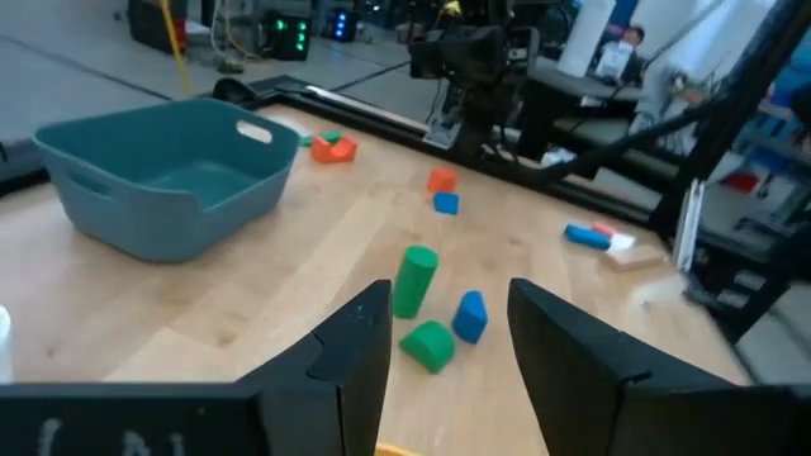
[INFO] width (the green cylinder at (x=421, y=260)): 28 millimetres
[INFO] the teal bin at (x=165, y=177) camera depth: 437 millimetres
[INFO] the green cylinder at (x=421, y=260) actual length: 66 millimetres
